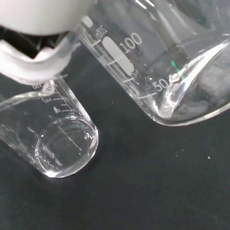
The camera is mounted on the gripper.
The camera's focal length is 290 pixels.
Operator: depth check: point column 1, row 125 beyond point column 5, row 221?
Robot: no
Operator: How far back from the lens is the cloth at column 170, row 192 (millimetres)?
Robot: 212 mm
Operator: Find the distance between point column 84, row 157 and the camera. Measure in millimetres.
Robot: 250 mm
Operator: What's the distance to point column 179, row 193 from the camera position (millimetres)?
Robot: 210 mm
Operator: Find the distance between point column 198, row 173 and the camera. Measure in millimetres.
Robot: 214 mm
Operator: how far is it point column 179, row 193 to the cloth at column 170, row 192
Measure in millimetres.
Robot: 6 mm
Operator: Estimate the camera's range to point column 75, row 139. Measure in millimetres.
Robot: 242 mm
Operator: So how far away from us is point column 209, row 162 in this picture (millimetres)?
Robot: 217 mm
